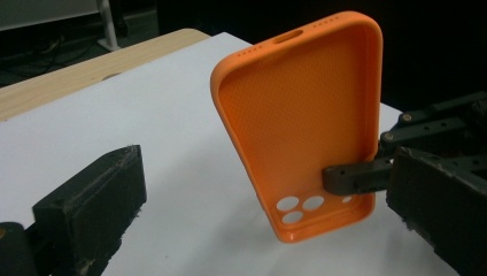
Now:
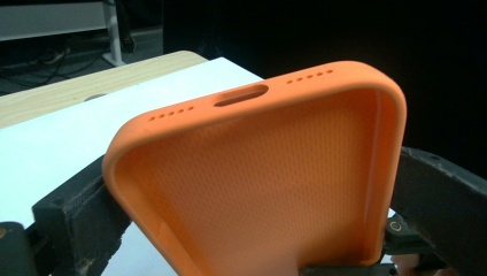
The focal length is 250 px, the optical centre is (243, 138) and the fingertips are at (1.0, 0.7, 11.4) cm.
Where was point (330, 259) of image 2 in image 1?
[343, 160]
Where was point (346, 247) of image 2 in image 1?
[352, 150]
